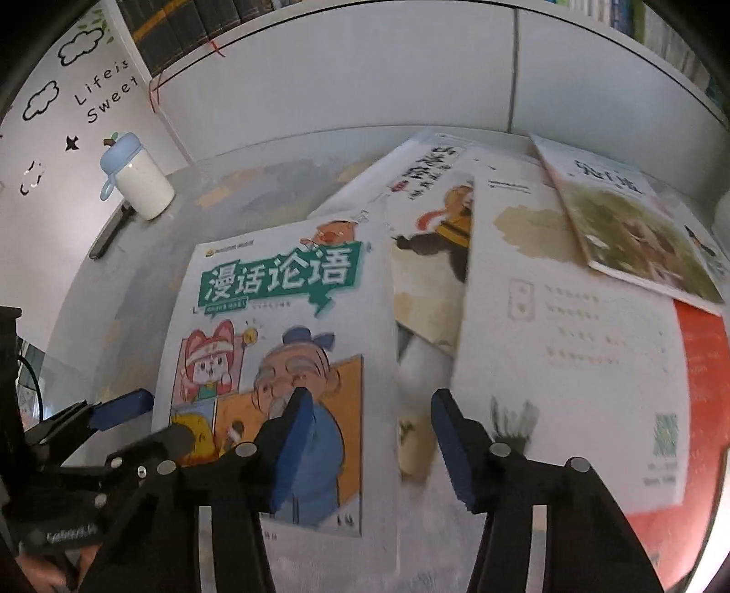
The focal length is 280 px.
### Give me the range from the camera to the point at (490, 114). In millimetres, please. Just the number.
241

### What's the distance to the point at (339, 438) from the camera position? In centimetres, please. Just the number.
12.5

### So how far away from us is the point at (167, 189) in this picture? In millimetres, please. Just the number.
299

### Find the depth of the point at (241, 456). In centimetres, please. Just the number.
7.3

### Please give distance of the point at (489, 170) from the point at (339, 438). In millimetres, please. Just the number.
230

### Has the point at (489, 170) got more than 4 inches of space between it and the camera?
Yes.

